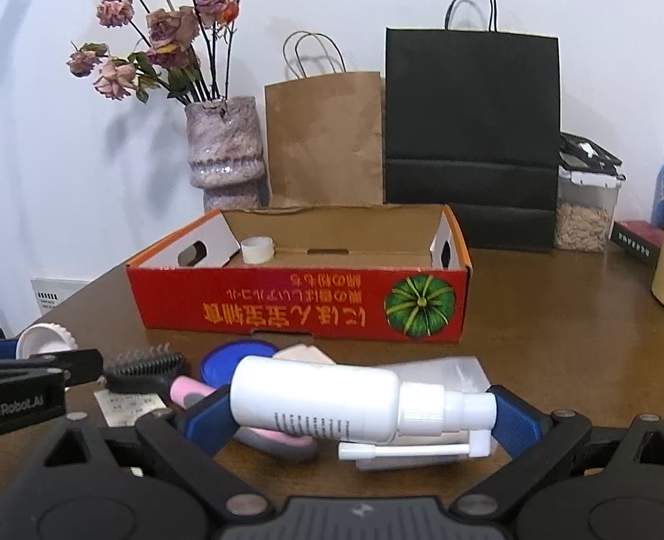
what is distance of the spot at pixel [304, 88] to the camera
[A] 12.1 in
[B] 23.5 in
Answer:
[B] 23.5 in
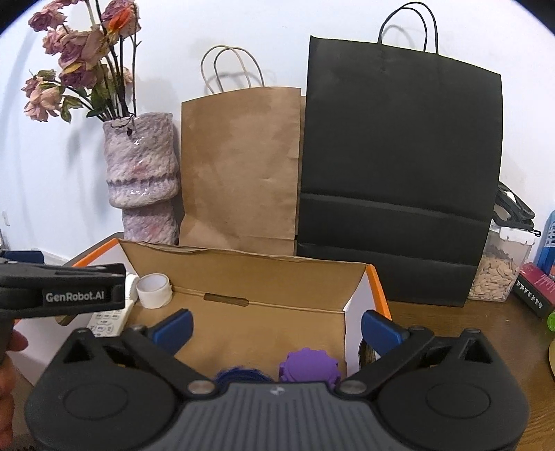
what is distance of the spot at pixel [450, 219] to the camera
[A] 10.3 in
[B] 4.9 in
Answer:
[A] 10.3 in
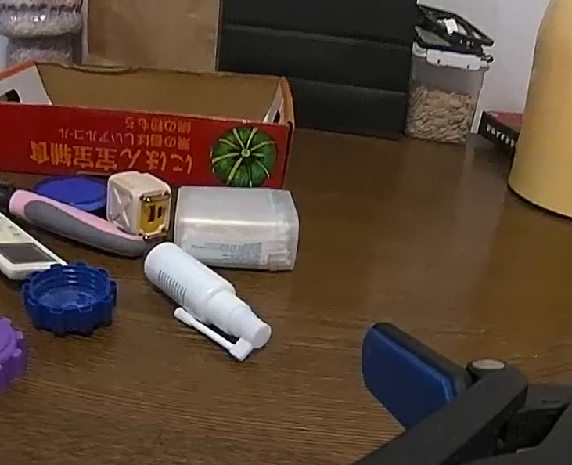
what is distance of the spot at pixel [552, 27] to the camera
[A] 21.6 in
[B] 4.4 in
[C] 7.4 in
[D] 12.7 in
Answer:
[A] 21.6 in
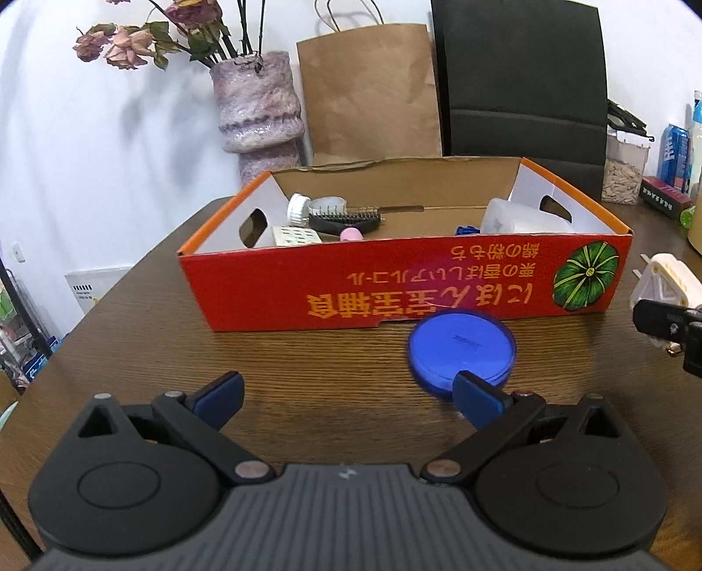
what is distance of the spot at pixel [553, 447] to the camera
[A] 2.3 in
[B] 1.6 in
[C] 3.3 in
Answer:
[A] 2.3 in
